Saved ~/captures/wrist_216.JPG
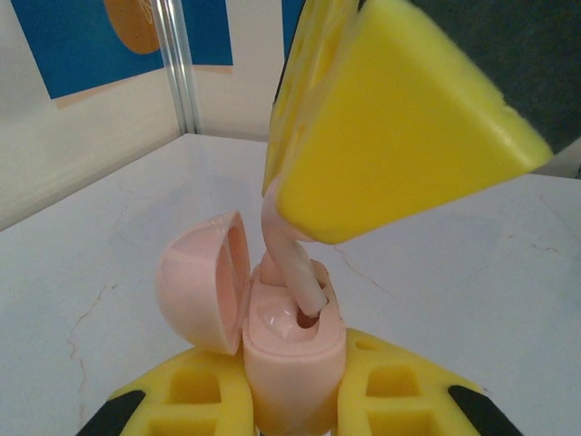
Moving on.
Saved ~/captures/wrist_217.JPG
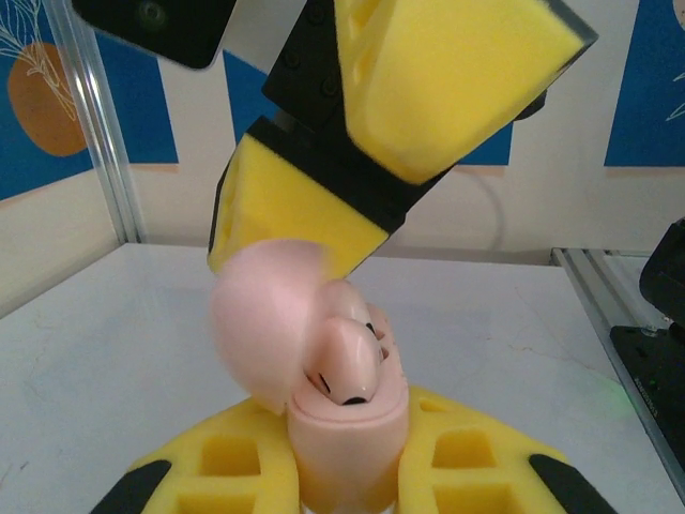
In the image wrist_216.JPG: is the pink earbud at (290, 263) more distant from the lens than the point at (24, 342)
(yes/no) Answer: no
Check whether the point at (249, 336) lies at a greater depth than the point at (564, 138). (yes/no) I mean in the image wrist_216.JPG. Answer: yes
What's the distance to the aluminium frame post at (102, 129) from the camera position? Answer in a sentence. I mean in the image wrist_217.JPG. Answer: The camera is 69.1 cm from the aluminium frame post at (102, 129).
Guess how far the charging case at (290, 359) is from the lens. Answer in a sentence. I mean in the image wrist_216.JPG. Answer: It's 6.6 cm away.
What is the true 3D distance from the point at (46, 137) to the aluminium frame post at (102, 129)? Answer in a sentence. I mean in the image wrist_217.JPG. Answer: They're about 9.1 cm apart.
